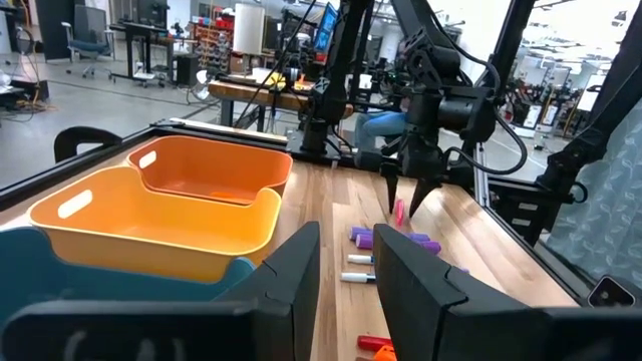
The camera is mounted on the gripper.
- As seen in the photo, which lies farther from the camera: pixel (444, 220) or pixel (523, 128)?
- pixel (523, 128)
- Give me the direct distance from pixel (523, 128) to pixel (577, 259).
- 262.8 cm
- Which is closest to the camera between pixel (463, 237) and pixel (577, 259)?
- pixel (463, 237)
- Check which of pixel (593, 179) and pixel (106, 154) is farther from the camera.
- pixel (593, 179)
